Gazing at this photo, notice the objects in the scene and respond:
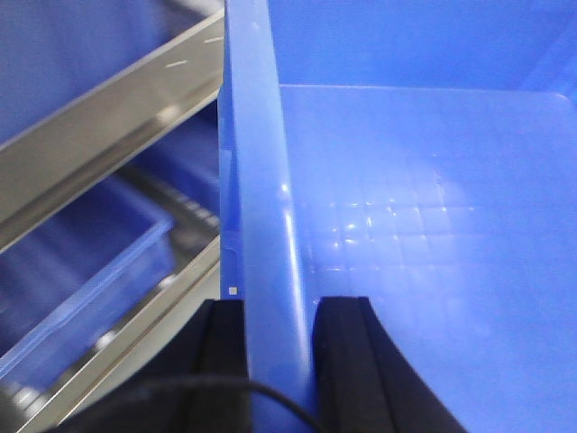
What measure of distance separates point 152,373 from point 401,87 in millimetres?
324

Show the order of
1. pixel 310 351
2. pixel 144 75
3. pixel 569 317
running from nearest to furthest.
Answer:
pixel 310 351, pixel 569 317, pixel 144 75

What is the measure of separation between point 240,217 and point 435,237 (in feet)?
0.747

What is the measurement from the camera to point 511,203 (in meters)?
0.333

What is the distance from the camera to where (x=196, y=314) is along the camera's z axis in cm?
10.1

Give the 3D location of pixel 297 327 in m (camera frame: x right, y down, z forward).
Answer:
(0.004, 0.030, 0.101)

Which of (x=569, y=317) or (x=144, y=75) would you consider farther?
(x=144, y=75)

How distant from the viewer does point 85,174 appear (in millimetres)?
447

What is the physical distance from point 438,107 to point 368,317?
0.302m

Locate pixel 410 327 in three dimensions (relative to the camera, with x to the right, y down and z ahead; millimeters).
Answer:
(79, 79, 268)

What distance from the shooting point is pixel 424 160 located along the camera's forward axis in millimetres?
333

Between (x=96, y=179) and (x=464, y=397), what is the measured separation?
38.6 cm

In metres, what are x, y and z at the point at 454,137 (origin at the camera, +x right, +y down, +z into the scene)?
(0.137, -0.045, 0.347)

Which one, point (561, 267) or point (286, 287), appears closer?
point (286, 287)

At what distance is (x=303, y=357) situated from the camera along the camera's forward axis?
97mm

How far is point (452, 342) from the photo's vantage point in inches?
10.54

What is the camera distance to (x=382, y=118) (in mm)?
345

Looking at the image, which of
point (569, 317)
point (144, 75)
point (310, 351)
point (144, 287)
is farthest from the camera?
point (144, 287)

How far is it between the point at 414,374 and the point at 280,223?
5.0 cm

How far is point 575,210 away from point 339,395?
0.931ft

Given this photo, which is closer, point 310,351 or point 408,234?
point 310,351

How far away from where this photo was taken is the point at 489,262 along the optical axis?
11.99 inches

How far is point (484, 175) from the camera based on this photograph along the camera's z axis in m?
0.340
